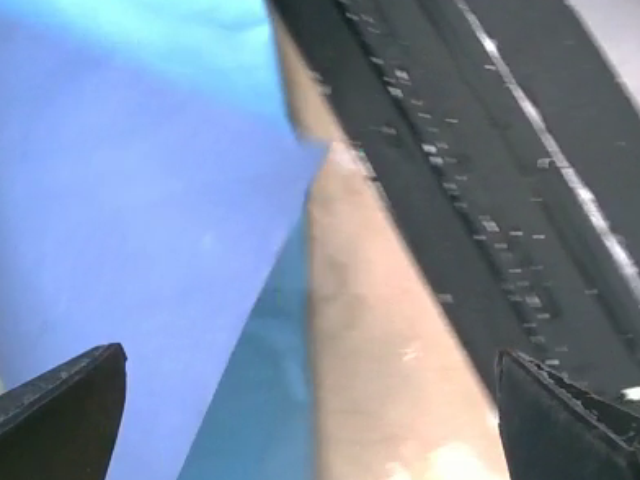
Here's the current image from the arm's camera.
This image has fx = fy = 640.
Q1. Give the depth of the spot at (510, 333) relative to the camera.
(a) 584 millimetres
(b) 359 millimetres
A1. b

Q2. Give the depth of the spot at (582, 229) relative to the camera.
(a) 177 millimetres
(b) 687 millimetres
(c) 1355 millimetres
(d) 348 millimetres
A2. d

Q3. Give the depth of the spot at (342, 296) relative to the camera.
(a) 217 millimetres
(b) 393 millimetres
A3. b

Q4. Give the depth of the spot at (221, 475) relative to the camera.
(a) 410 millimetres
(b) 1008 millimetres
(c) 643 millimetres
A4. a

Q5. Give the depth of the spot at (604, 325) relative to the camera.
(a) 1238 millimetres
(b) 342 millimetres
(c) 179 millimetres
(d) 650 millimetres
A5. b

Q6. Give the depth of the spot at (544, 59) relative to the camera.
(a) 689 millimetres
(b) 360 millimetres
A6. b

Q7. Estimate the distance from the camera to the spot at (528, 10).
(a) 364 millimetres
(b) 237 millimetres
A7. a

